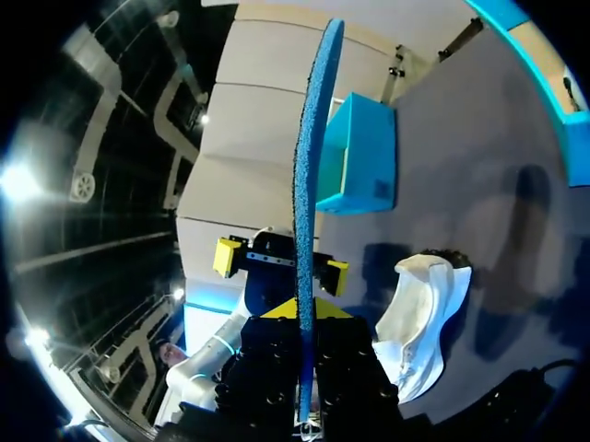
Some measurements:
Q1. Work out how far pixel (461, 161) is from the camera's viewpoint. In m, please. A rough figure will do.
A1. 0.25m.

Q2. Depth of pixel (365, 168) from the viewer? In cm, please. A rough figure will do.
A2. 42cm.

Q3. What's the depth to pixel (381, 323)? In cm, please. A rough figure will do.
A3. 25cm.

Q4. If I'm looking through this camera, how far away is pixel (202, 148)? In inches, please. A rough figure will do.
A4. 67in.

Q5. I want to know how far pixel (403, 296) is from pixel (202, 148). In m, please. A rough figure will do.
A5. 2.14m.

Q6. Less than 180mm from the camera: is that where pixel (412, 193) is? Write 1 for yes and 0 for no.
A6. 0

